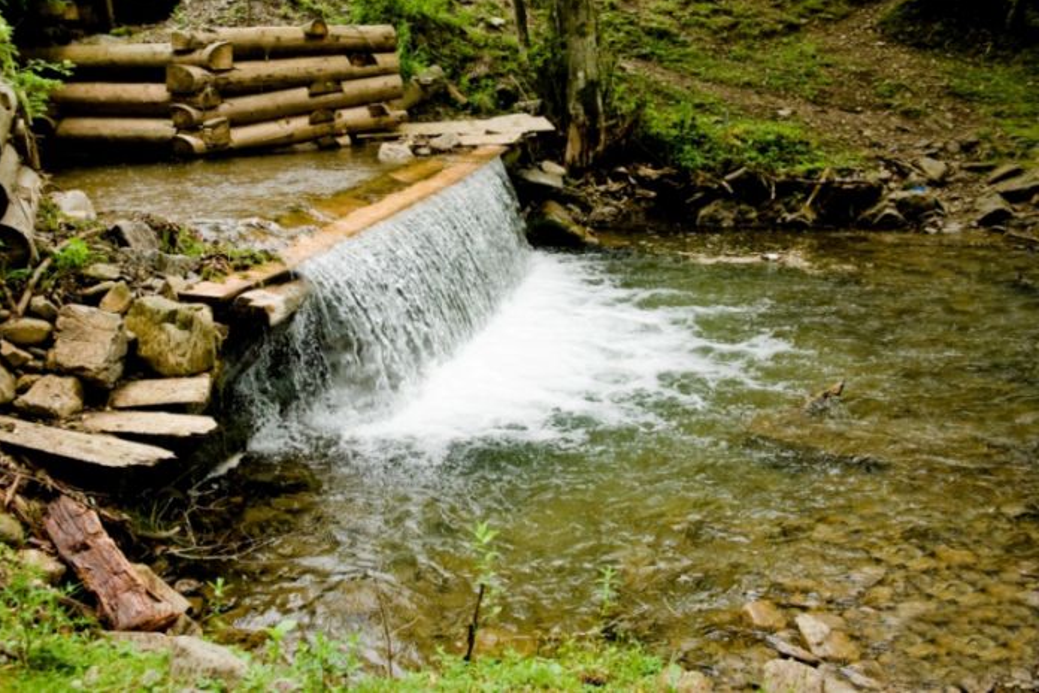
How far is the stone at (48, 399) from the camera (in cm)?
441.8
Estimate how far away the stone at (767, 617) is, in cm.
402.7
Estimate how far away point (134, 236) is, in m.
6.00
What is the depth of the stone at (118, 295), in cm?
508.2
